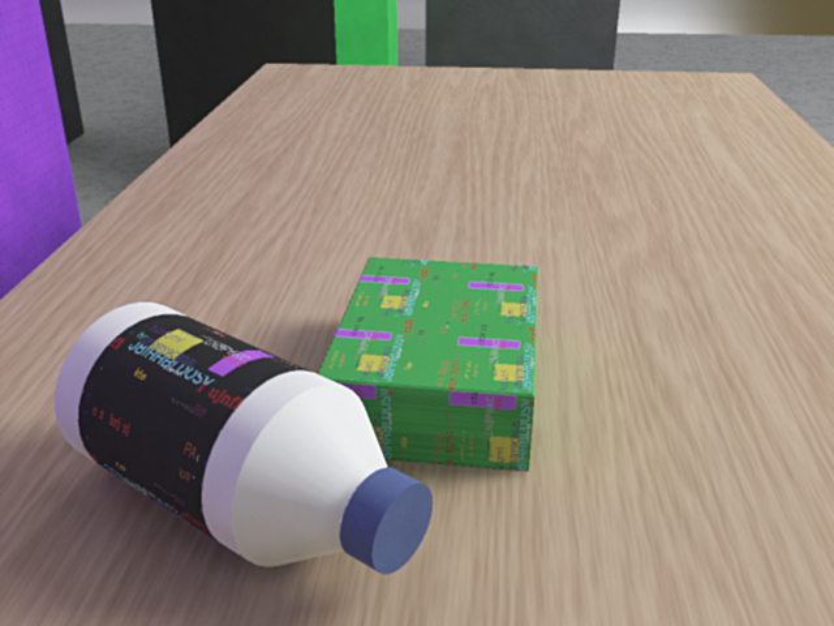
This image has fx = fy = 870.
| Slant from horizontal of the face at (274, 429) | 42° |
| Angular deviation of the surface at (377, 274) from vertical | 90° |
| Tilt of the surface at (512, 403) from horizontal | 90° |
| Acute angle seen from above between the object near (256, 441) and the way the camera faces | 52° |
